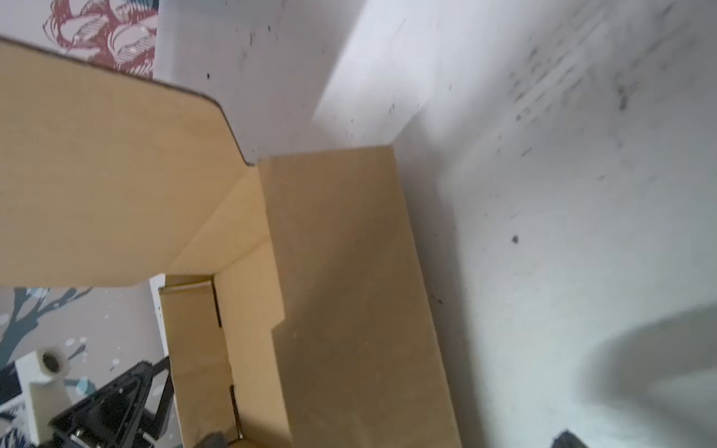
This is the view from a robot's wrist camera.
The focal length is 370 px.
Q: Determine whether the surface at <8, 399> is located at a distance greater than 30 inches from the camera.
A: Nope
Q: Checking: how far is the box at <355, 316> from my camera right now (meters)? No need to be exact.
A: Close to 0.12 meters.
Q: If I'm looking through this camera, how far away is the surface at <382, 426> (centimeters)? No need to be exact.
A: Looks like 11 centimeters.
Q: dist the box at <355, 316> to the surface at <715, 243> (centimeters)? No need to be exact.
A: Approximately 9 centimeters.
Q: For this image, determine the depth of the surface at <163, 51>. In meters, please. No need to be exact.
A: The camera is 0.49 meters from the surface at <163, 51>.
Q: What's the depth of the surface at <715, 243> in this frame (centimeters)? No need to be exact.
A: The depth is 8 centimeters.
